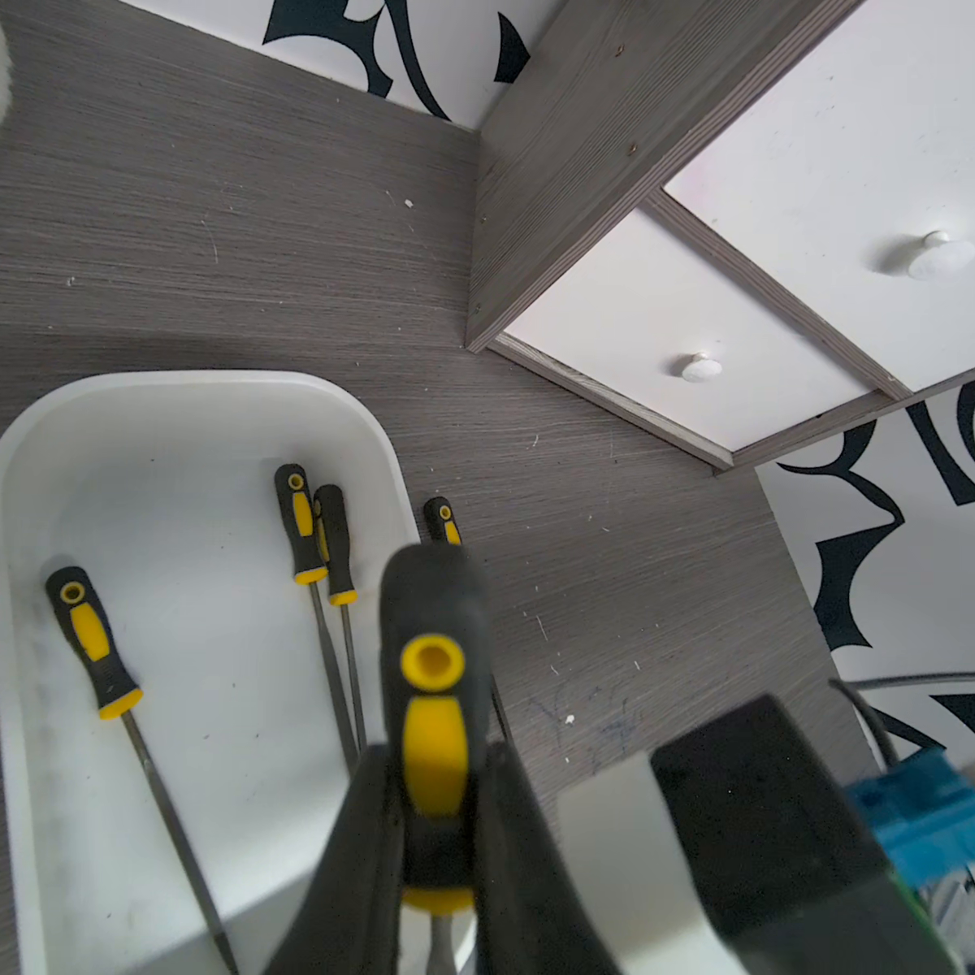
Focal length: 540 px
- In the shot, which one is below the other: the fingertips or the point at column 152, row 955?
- the point at column 152, row 955
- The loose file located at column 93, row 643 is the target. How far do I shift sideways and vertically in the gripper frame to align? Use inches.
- 5.4in to the left, then 2.8in down
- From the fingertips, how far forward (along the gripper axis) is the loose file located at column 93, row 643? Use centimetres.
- 10.6cm
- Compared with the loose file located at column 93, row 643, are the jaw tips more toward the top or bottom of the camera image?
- bottom
